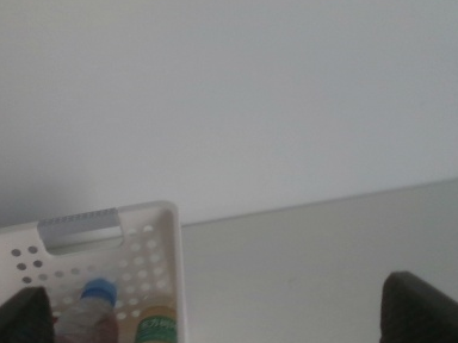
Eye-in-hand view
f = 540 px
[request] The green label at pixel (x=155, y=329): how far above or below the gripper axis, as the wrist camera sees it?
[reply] Down: 20.8 cm.
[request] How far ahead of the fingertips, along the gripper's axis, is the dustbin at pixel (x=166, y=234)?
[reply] 33.5 cm.
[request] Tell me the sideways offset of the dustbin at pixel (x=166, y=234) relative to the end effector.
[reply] Left: 3.9 cm.
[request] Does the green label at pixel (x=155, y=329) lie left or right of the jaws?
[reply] Left.
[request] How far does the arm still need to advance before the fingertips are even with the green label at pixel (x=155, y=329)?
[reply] 28.1 cm.
